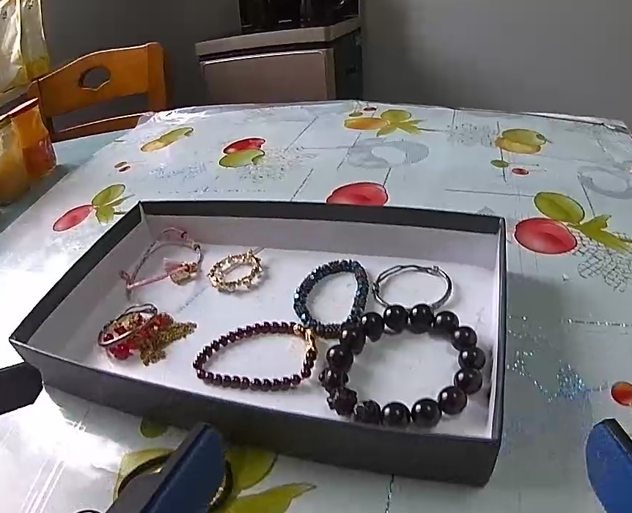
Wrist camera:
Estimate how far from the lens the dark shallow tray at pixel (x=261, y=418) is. ~18.2 cm
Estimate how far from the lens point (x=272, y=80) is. ~113.9 cm
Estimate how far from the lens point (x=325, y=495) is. ~18.2 cm
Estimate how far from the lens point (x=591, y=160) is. ~43.5 cm
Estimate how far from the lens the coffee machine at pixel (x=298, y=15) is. ~121.1 cm
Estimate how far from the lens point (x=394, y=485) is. ~18.0 cm
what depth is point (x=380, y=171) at ~44.4 cm
